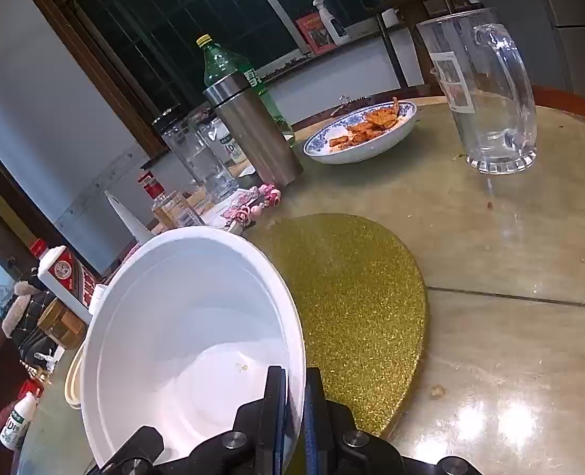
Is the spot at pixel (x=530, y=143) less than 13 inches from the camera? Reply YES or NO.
YES.
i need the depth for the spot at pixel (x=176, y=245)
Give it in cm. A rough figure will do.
17 centimetres or so.
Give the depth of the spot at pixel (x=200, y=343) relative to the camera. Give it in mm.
The spot at pixel (x=200, y=343) sits about 187 millimetres away.
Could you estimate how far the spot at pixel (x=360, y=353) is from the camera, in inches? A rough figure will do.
Approximately 8 inches.
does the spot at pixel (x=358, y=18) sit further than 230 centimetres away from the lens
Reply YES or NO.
NO.
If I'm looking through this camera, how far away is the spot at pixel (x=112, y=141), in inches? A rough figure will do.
About 60 inches.
